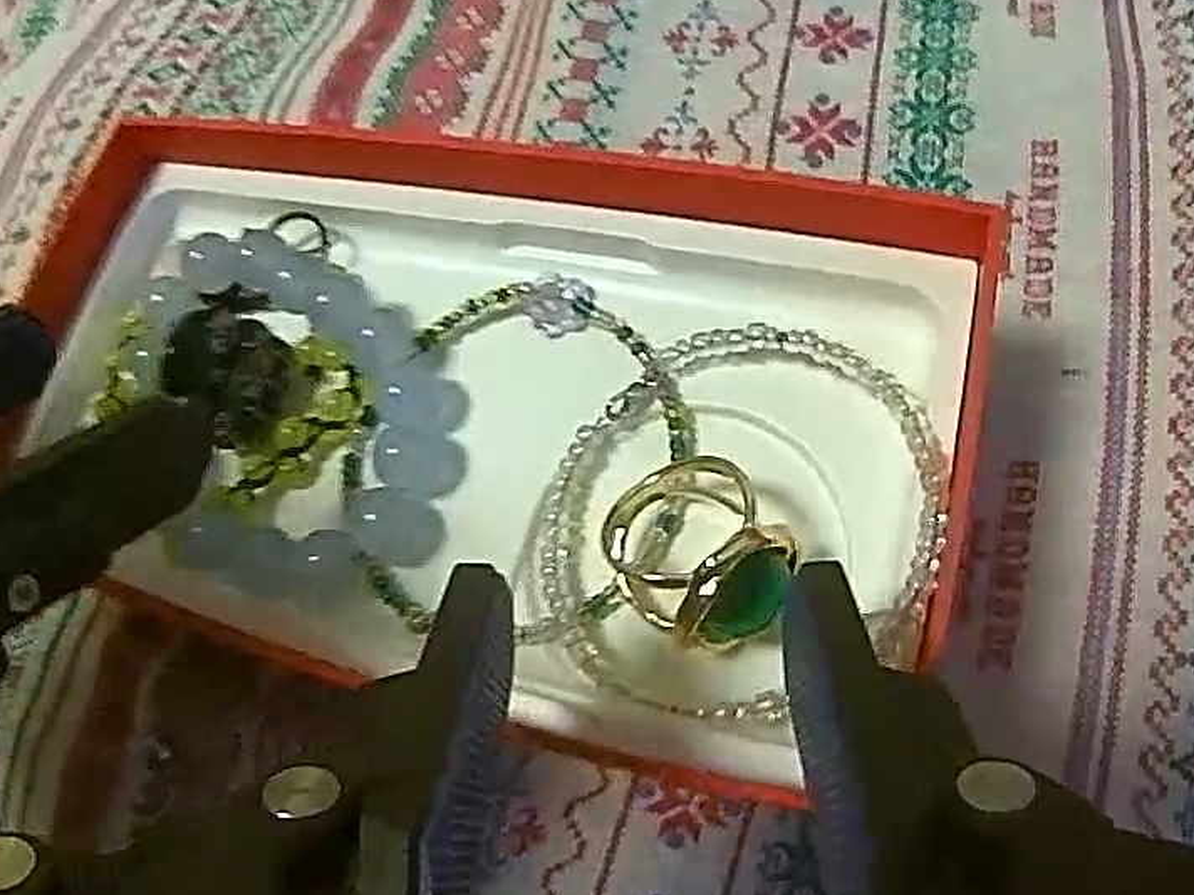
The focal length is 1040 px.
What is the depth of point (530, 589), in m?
0.17
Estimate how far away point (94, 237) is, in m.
0.20
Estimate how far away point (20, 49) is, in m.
0.33
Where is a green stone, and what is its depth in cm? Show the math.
Position in the image: (753, 589)
Endpoints: (726, 645), (774, 547)
Apparent size = √((774 − 726)² + (645 − 547)²) = 109 px
Actual size ≈ 1.6 cm
Distance = focal length × actual size ÷ apparent size = 1040 × 1.6 ÷ 109 = 15.3 cm
